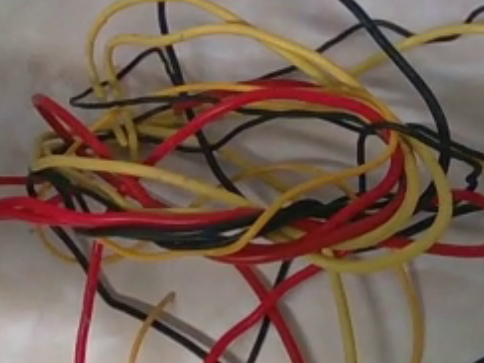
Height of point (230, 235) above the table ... 5 cm
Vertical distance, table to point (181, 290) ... 0 cm
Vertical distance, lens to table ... 22 cm
